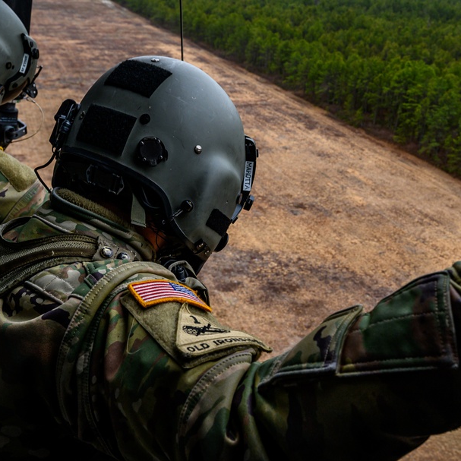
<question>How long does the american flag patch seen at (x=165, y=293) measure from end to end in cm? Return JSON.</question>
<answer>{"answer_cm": 9}</answer>
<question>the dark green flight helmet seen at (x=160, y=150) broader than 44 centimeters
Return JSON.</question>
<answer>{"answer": false}</answer>
